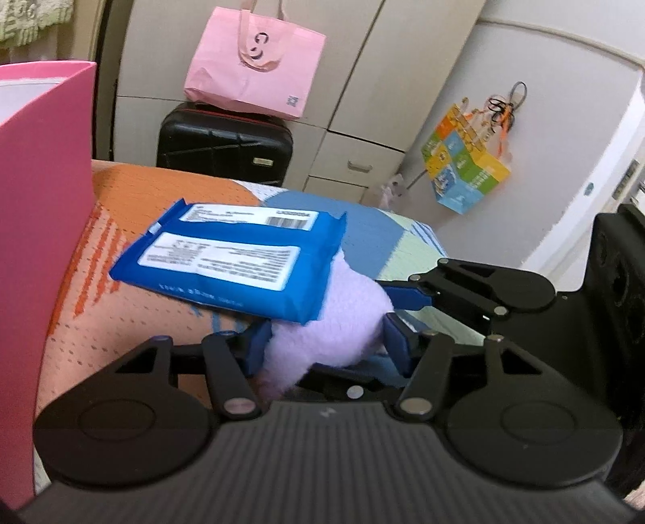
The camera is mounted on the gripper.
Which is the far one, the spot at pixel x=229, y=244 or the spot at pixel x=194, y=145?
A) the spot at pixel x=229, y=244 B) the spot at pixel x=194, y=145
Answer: B
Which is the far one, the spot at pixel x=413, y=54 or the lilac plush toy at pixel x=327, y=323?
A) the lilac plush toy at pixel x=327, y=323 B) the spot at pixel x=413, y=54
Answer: B
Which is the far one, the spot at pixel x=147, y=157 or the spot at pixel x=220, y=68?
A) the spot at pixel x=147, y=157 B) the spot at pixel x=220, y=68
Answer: A
